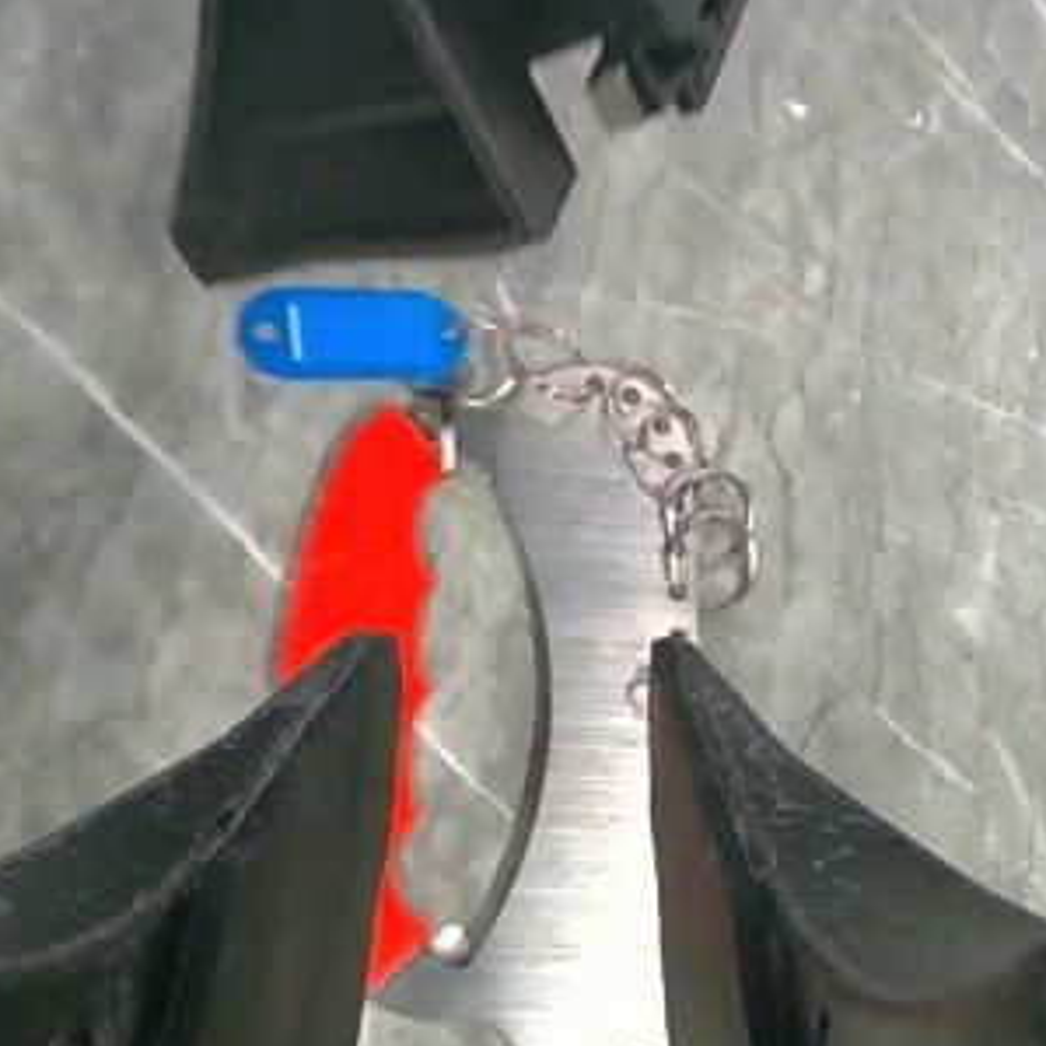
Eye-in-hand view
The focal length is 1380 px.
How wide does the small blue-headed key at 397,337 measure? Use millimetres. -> That'd be about 19 millimetres.
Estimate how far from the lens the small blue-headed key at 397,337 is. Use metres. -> I'd estimate 0.29 metres.
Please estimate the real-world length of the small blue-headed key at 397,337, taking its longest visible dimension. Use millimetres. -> Around 48 millimetres, longest side.
